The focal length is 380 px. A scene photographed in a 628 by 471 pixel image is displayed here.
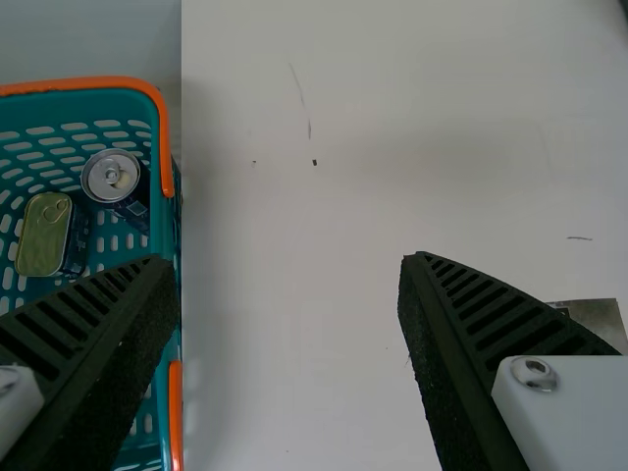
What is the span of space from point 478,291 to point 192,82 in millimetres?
377

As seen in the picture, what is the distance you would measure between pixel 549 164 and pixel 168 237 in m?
0.358

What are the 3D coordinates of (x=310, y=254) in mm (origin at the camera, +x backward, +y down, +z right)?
(-345, 23, -3)

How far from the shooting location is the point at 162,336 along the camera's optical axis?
0.108 m

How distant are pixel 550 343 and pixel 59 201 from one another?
51.6 centimetres

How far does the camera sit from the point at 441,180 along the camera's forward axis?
366 mm

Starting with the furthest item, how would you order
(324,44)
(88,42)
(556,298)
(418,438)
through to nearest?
1. (88,42)
2. (324,44)
3. (556,298)
4. (418,438)

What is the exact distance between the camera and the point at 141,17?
44.6 cm

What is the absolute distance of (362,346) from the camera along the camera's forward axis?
1.063 ft

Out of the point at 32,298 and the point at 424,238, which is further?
the point at 32,298

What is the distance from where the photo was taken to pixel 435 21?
415 millimetres

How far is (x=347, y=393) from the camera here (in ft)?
1.030

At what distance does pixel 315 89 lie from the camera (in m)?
0.390

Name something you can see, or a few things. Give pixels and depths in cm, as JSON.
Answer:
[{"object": "table", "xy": [284, 293], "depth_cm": 33.5}, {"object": "basket", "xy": [163, 128], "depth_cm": 30.6}, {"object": "flatter tin", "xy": [42, 236], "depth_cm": 44.0}, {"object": "round can", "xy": [114, 177], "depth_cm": 34.8}]

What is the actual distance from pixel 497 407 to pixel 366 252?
0.918ft

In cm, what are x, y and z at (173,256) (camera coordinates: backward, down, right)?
(-31.3, 2.2, -11.5)

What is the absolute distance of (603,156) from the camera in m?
0.374

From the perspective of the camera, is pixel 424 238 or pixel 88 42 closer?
pixel 424 238
